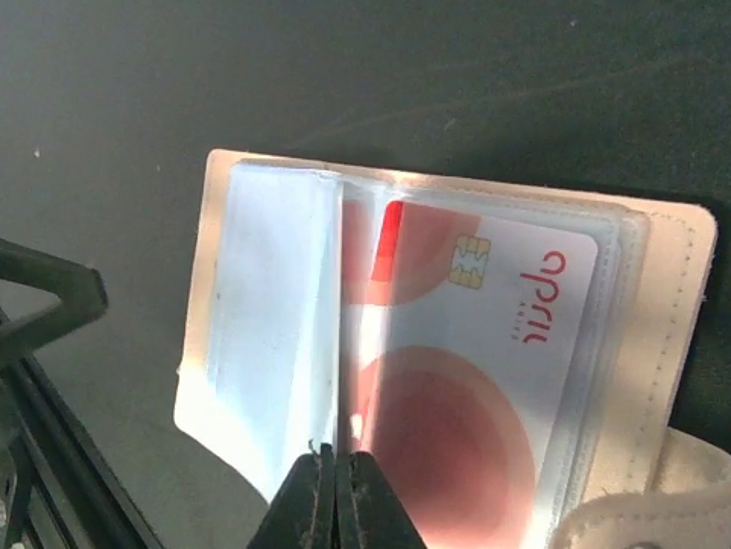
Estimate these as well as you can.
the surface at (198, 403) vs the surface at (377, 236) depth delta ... 5.9cm.
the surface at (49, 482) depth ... 30.5cm.
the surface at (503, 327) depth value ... 12.9cm.
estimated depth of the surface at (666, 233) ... 11.4cm.
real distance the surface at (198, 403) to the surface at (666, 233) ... 15.9cm.
